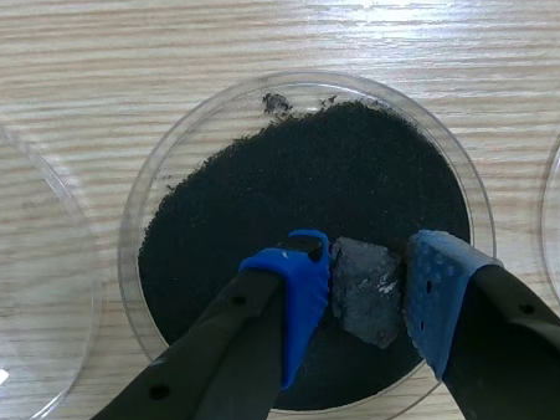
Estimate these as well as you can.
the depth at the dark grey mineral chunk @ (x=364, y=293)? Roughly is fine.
approximately 15 centimeters

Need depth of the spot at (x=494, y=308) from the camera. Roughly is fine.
approximately 10 centimeters

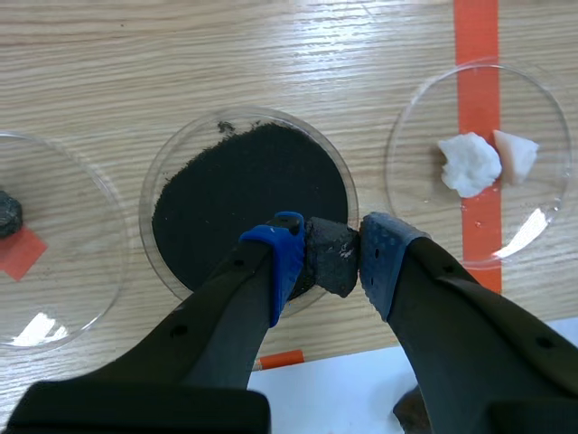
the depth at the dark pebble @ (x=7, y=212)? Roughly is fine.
approximately 14 centimeters

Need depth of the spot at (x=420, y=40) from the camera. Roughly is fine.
approximately 16 centimeters

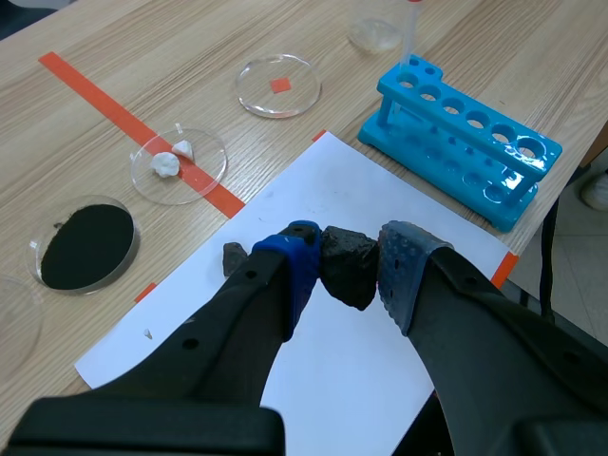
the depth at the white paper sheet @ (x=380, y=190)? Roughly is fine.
approximately 35 centimeters

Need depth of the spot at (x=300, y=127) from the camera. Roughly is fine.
approximately 38 centimeters

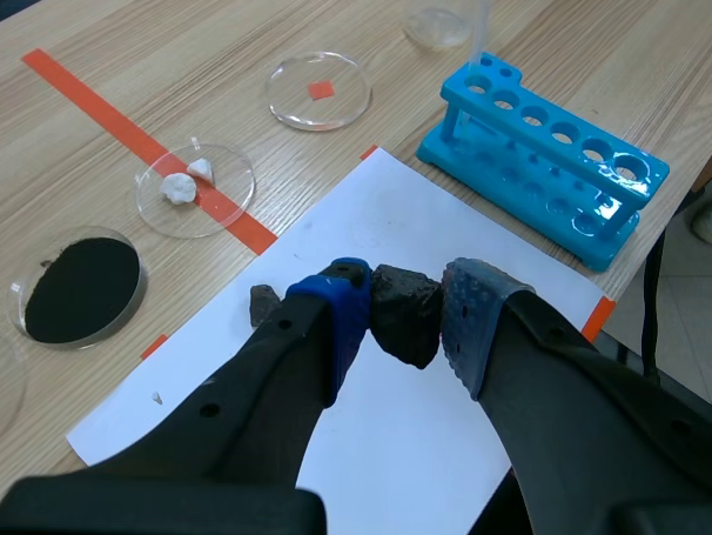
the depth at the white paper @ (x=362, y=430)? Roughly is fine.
approximately 27 centimeters

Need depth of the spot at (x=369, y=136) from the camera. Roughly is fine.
approximately 39 centimeters

